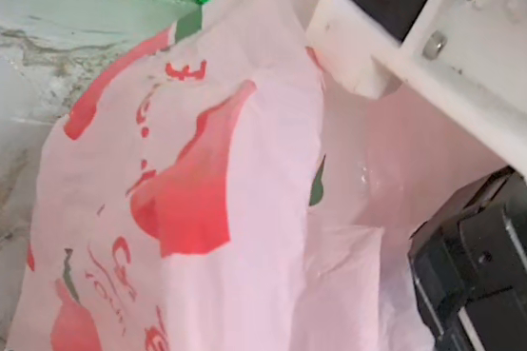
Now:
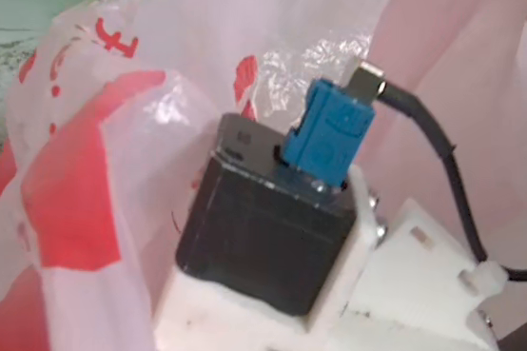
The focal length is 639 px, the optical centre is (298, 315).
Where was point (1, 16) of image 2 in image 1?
[99, 19]
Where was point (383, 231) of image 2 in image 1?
moved
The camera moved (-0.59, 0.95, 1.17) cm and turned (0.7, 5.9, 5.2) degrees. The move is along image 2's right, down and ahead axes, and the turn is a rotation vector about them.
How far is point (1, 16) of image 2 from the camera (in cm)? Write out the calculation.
In image 1: (99, 19)
Lens distortion: small, but non-square pixels can throw off triangulation
Depth by eye ~ 38.5 cm
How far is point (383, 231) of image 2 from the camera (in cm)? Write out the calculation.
In image 1: it moved, so can't triangulate
Depth by eye ~ 12.7 cm
